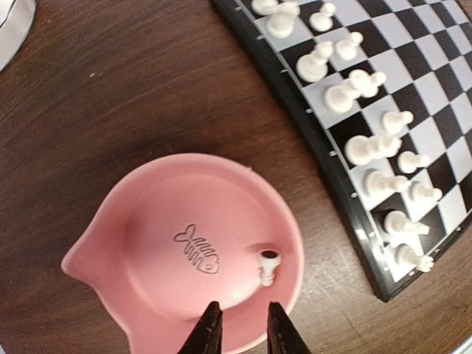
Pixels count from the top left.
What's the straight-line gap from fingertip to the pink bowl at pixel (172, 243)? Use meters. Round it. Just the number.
0.08
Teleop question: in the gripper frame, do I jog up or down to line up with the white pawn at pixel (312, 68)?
up
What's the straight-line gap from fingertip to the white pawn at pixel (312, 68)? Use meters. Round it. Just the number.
0.15
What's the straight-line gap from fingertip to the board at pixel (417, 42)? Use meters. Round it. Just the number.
0.24
